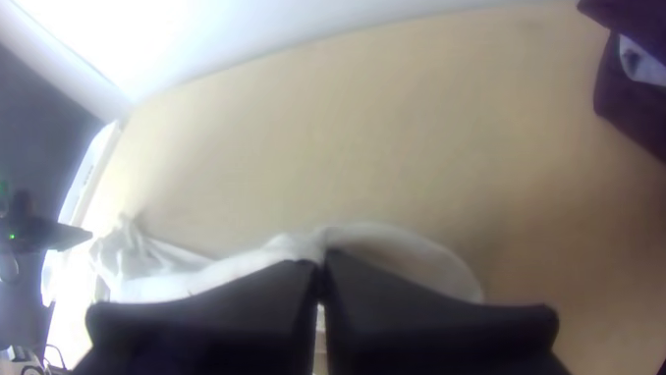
**Which one's nearer, the point at (x=357, y=32) or the point at (x=207, y=141)?**
the point at (x=357, y=32)

**The point at (x=361, y=23) and the point at (x=508, y=90): which of them is farther from the lens?**
the point at (x=361, y=23)

**Say how far the point at (x=509, y=195) is from the point at (x=250, y=294).**
22.4 cm

**Determine the distance from the point at (x=508, y=90) to the point at (x=361, y=23).**
35.1 cm

**Give me the range from the camera to the point at (x=250, y=294).**
6.0 cm

**What's the straight distance from the point at (x=42, y=197) over to the point at (x=357, y=32)?**
171.1 cm

**Distance of the point at (x=42, y=197) from the lens?**
122.2 cm

**What's the camera depth reading for the point at (x=509, y=195)?**
22.9 cm

